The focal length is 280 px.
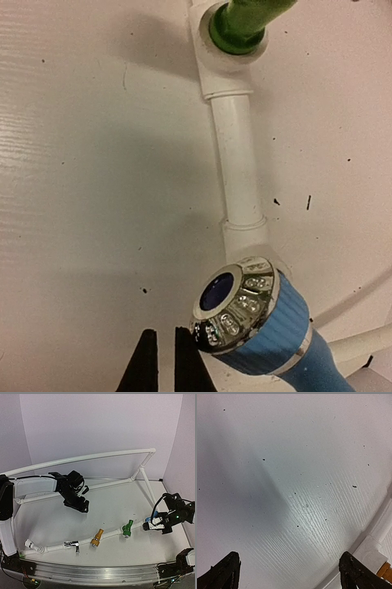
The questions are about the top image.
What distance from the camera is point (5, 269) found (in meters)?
0.143

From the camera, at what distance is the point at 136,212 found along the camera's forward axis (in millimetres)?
179

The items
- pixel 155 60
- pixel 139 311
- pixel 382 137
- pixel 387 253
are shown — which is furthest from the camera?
pixel 387 253

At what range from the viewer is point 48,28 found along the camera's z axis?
0.134 metres

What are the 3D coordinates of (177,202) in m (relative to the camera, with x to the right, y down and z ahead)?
(-0.013, 0.004, 0.191)

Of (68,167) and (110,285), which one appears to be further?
(110,285)

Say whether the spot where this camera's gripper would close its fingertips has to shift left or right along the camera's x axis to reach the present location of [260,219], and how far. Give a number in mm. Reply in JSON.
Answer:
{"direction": "right", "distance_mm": 54}

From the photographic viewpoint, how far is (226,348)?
0.111 meters

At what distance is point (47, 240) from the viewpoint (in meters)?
0.154

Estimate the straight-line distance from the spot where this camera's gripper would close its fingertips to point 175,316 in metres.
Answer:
0.120

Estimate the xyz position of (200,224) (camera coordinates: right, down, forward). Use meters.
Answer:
(0.003, 0.020, 0.203)

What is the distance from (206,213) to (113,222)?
67mm

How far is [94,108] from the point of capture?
0.513 ft

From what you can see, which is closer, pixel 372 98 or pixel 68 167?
pixel 68 167

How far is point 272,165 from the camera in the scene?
0.744 ft

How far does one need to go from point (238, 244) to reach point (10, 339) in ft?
0.581

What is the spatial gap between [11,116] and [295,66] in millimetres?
229

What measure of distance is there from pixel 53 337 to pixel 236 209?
157 millimetres

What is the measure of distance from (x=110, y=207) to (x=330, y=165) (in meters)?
0.217

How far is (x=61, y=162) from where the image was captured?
15.2 cm

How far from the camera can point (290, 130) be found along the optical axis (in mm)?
232

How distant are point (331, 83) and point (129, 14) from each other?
0.679ft

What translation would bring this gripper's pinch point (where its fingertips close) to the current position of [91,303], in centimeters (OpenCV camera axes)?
(-6.2, 2.2, 8.0)

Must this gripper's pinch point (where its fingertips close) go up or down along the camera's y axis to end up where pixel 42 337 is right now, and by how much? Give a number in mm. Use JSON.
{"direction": "down", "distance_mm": 49}

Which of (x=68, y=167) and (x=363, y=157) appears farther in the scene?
(x=363, y=157)

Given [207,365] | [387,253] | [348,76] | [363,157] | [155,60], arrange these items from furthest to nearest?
1. [387,253]
2. [363,157]
3. [348,76]
4. [207,365]
5. [155,60]

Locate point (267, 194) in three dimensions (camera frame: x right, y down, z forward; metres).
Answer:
(0.059, -0.001, 0.229)
